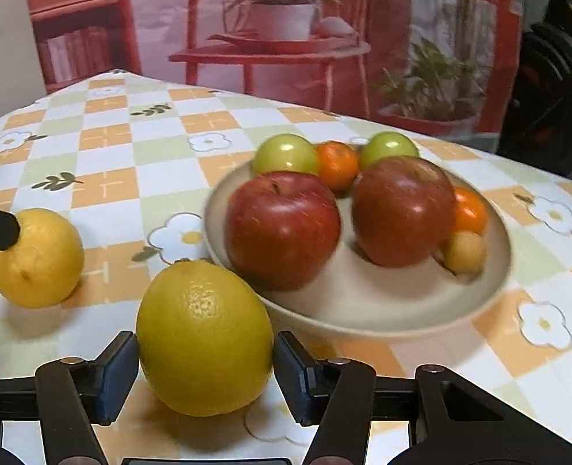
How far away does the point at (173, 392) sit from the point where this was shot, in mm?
Looks like 130 mm.

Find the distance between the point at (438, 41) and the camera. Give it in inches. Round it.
I'd estimate 38 in.

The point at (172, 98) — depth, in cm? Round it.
About 50 cm from the camera.

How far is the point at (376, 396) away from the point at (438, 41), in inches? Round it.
It's about 43 in.

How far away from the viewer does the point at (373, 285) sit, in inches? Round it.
Somewhere near 10 in.

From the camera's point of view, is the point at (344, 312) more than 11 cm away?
Yes.

